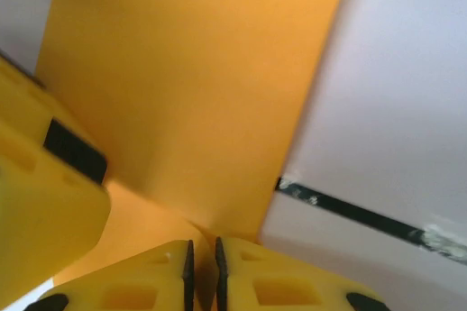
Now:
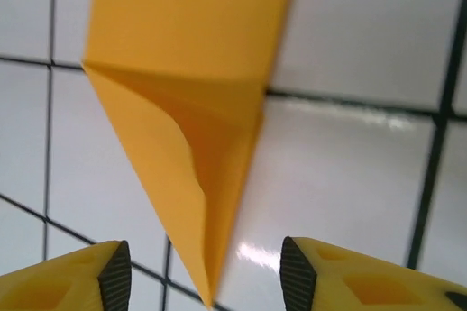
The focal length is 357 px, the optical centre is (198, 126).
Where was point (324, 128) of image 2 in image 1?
[398, 276]
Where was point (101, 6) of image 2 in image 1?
[73, 7]
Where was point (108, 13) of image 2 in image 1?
[81, 19]
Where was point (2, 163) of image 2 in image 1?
out of view
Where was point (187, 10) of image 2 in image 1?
[207, 44]
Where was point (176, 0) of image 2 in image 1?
[192, 26]
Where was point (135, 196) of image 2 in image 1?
hidden
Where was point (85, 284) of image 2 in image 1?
on the gripper
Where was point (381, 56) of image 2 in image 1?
out of view
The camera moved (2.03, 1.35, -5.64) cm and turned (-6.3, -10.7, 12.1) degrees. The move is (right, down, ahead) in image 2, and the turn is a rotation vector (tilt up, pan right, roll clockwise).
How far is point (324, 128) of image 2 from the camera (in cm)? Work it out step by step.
Same point in image 1: (398, 276)
Lens distortion: small
With the camera's turn undone = (398, 276) rotated by (6.3, 10.7, -12.1) degrees = (515, 193)
Parallax in x = 515 − 324 = 191 px
Pixels from centre = 515 − 198 = 317 px
Depth = (focal length × move right − pixels from centre × move ahead) / parallax = (357 × 2.03 − 317 × (-5.64)) / 191 = (724.71 − (-1787.88)) / 191 = 2512.59 / 191 = 13.2 cm
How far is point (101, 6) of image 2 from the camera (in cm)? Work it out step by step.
Same point in image 1: (73, 7)
Lens distortion: small
With the camera's turn undone = (73, 7) rotated by (6.3, 10.7, -12.1) degrees = (115, -8)
Parallax in x = 115 − 101 = 14 px
Pixels from centre = 115 − 198 = -83 px
Depth = (focal length × move right − pixels from centre × move ahead) / parallax = (357 × 2.03 − (-83) × (-5.64)) / 14 = (724.71 − 468.12) / 14 = 256.59 / 14 = 18.3 cm
